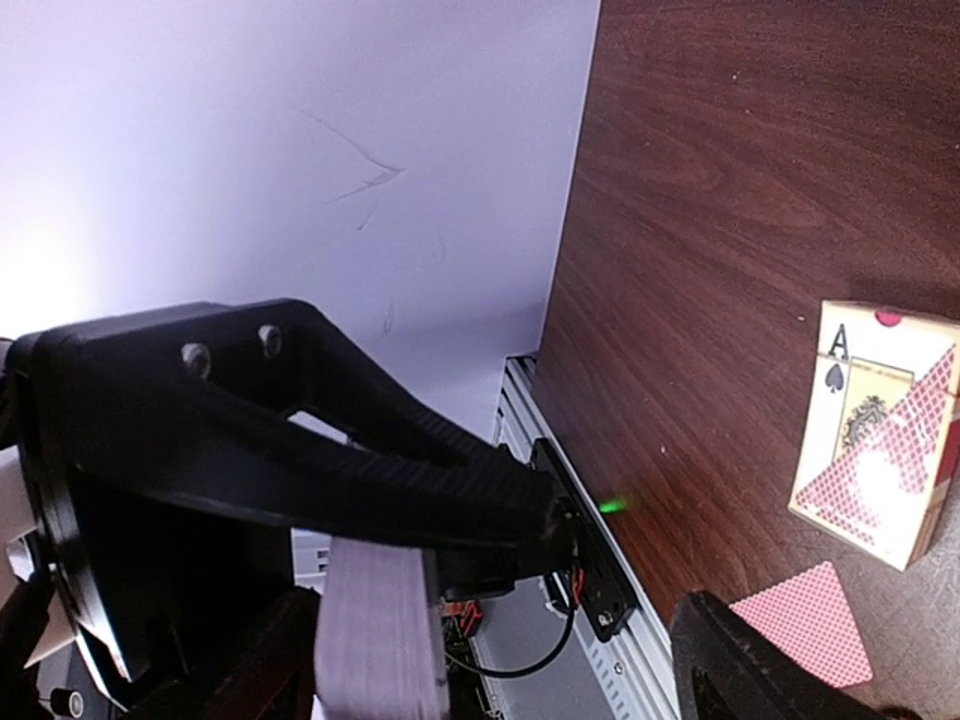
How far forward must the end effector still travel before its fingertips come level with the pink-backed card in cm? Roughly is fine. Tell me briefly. 6 cm ahead.
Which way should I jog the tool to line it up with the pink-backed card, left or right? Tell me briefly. My answer: right.
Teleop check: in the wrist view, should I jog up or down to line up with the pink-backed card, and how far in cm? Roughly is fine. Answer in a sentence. Jog 11 cm down.
